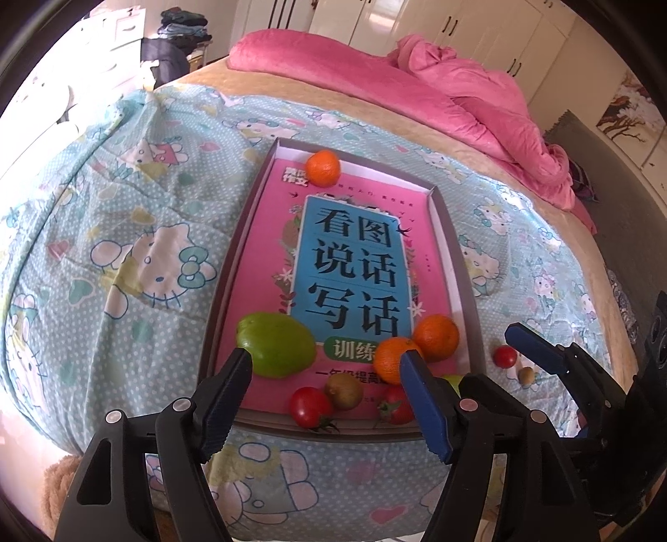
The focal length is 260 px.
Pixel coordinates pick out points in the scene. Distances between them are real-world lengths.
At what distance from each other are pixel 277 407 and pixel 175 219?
198 millimetres

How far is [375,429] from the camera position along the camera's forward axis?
17.0 cm

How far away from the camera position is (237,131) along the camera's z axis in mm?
280

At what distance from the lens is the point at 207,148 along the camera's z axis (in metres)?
0.274

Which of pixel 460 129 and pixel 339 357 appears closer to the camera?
pixel 339 357

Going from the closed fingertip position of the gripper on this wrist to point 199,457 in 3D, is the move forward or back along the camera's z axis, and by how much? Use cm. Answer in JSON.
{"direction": "back", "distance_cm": 7.2}

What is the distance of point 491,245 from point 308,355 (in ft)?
1.167

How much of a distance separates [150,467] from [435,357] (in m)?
0.238

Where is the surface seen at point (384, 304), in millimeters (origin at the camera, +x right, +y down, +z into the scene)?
(51, 17, 229)

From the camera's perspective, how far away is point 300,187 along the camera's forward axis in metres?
0.277

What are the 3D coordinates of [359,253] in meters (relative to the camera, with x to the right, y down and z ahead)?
(0.030, -0.031, 0.250)

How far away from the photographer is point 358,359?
0.646 ft

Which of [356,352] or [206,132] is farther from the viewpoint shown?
[206,132]

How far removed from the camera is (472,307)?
0.741 feet

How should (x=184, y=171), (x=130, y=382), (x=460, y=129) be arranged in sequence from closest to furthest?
1. (x=130, y=382)
2. (x=184, y=171)
3. (x=460, y=129)

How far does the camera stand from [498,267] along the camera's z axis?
33.2 centimetres

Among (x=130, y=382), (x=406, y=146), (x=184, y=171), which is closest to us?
(x=130, y=382)

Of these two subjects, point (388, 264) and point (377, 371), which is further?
point (388, 264)

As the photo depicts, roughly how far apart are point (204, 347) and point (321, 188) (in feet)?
0.719

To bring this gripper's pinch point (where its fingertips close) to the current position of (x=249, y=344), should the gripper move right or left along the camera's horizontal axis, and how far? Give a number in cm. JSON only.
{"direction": "left", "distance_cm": 4.7}

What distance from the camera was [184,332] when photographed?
0.543 ft

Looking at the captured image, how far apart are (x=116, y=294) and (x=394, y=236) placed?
0.924 feet

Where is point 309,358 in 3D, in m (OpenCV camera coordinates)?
(-0.013, 0.047, 0.163)

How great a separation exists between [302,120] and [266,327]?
0.386m

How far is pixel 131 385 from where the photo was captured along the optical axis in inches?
5.29

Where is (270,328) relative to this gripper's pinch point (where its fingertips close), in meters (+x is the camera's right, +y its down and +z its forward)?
(-0.035, -0.008, 0.023)

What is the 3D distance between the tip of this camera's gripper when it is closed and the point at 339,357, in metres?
0.067
